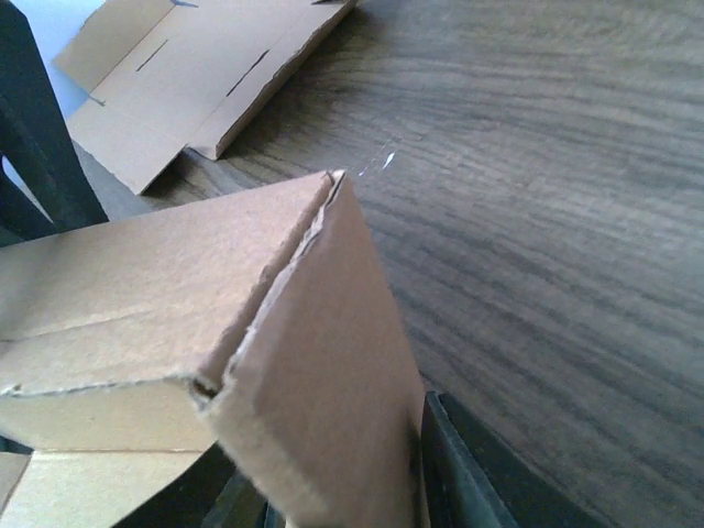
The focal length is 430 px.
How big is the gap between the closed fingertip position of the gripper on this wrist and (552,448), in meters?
0.08

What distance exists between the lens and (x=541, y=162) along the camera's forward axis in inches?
7.66

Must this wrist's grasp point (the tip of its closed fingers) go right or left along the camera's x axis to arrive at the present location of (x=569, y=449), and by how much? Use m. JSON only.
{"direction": "right", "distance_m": 0.068}

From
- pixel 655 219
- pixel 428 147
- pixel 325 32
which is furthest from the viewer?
pixel 325 32

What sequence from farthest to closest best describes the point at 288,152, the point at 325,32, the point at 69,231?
the point at 325,32 → the point at 288,152 → the point at 69,231

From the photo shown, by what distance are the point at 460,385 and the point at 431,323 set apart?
0.094 ft

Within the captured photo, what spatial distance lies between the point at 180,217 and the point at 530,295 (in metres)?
0.13

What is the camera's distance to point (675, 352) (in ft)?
0.44

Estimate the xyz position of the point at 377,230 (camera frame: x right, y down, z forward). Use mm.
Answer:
(14, -17, 221)

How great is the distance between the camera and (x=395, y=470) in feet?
0.28

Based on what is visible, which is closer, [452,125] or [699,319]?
[699,319]

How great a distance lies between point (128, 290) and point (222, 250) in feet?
0.06

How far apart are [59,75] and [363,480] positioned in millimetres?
704

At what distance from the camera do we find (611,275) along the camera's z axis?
155 mm

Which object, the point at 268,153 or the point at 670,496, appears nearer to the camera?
the point at 670,496

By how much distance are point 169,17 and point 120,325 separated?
685mm

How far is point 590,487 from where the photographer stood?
0.13 meters

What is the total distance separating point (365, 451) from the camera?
7.6 cm

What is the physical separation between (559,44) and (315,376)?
0.24 m

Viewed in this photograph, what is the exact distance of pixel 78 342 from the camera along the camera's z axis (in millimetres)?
66

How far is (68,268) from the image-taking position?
0.301 feet

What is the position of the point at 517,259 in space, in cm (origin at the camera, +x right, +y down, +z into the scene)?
(6.9, -0.2, 17.6)

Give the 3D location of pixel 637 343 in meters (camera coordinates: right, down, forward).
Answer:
(0.095, 0.026, 0.141)

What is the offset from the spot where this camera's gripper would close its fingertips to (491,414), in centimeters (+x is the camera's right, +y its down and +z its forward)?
(4.8, 1.9, 5.6)

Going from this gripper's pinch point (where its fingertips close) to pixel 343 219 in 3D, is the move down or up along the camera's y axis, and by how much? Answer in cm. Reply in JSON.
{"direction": "up", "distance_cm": 4.3}

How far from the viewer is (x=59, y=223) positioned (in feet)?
0.37

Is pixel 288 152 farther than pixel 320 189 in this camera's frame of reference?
Yes
